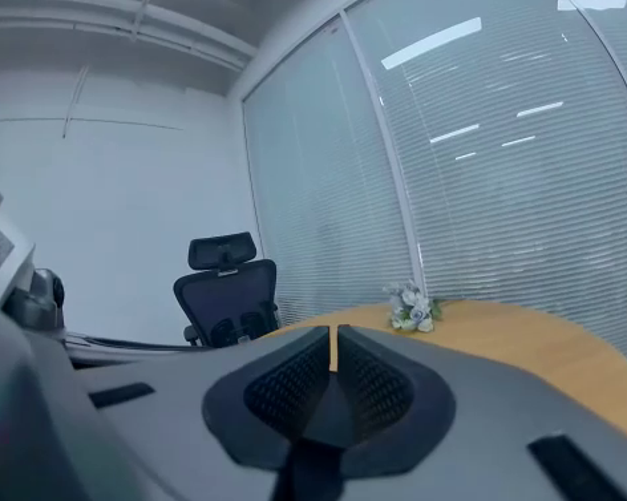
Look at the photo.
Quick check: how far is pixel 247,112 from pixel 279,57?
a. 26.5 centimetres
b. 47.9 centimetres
b.
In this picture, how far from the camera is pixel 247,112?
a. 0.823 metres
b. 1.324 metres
b.
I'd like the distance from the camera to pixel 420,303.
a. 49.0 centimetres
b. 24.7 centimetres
a.
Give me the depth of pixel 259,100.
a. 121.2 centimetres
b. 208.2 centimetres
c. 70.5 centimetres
a.
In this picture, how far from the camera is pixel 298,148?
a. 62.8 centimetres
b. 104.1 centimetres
b.
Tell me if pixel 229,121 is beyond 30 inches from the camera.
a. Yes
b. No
a.
